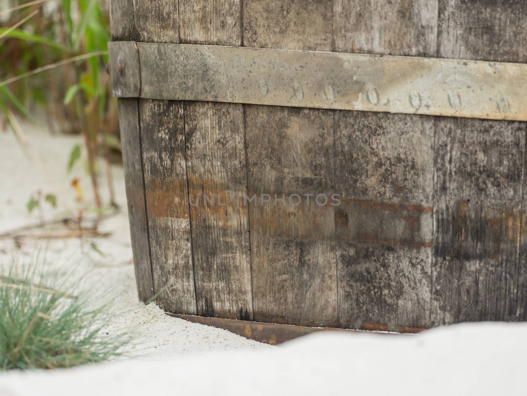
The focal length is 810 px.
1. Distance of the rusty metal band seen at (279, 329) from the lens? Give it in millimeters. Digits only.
752
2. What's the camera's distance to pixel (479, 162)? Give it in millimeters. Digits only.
690
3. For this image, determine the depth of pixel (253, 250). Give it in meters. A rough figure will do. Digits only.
0.75
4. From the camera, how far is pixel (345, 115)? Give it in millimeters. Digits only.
704
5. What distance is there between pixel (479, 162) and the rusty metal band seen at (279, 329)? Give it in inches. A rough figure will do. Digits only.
9
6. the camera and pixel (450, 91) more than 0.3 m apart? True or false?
True
